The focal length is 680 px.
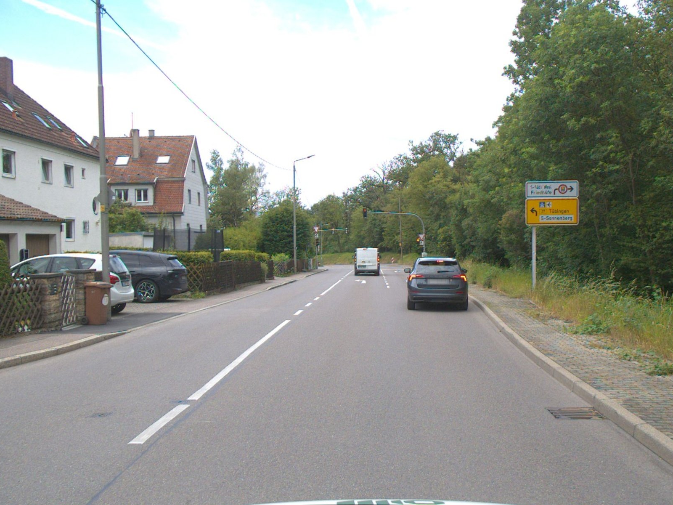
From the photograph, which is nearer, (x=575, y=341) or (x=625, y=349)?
(x=625, y=349)

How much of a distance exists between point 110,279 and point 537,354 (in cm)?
1045

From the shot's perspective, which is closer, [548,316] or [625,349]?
[625,349]

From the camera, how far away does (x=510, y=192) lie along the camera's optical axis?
2790 centimetres

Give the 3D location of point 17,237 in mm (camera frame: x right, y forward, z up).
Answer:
(-10527, 22759, 462)

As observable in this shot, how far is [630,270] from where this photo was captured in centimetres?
2579

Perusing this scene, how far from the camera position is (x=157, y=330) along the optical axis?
15233 mm

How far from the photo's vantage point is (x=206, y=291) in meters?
26.5

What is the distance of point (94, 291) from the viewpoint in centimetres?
1529

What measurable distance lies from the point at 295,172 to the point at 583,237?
97.9 ft

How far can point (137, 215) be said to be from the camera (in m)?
51.3

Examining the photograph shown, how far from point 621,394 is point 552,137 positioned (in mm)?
21412

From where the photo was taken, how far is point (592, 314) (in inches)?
525

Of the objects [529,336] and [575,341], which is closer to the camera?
[575,341]

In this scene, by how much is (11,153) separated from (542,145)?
78.0 feet

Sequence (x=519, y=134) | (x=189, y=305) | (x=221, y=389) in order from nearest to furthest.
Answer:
1. (x=221, y=389)
2. (x=189, y=305)
3. (x=519, y=134)

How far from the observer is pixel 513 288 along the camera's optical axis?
80.3 feet

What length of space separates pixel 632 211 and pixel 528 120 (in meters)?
5.66

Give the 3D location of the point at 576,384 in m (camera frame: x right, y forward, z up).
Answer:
(2.85, 8.00, -1.49)

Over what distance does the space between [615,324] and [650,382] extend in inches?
155

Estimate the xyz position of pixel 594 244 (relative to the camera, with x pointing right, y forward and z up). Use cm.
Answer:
(1080, 2819, 32)

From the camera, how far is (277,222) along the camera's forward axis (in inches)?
2377

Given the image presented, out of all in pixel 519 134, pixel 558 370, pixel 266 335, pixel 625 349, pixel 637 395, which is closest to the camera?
pixel 637 395
